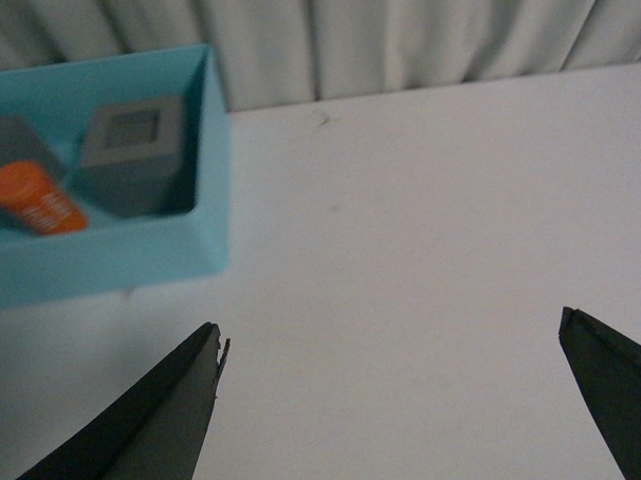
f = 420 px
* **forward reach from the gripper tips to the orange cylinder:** 25.8 centimeters
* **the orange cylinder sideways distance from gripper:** Left: 28.3 centimeters
